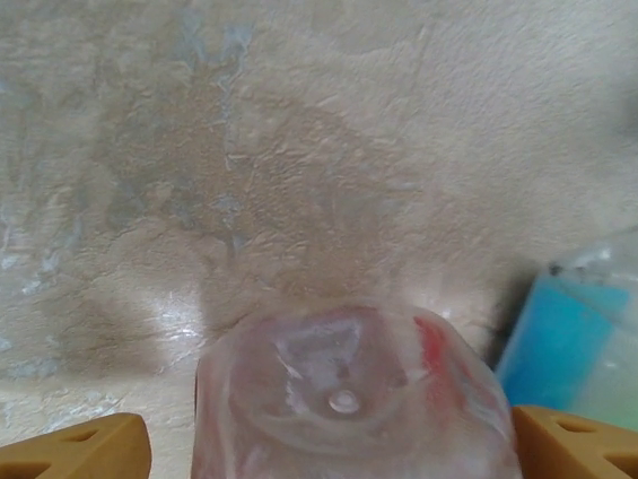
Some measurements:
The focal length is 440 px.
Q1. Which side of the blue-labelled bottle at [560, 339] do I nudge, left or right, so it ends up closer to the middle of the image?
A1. right

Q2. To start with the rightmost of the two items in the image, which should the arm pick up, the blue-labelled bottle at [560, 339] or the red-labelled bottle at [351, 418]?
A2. the blue-labelled bottle

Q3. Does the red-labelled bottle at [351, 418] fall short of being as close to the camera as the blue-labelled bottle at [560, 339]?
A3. no

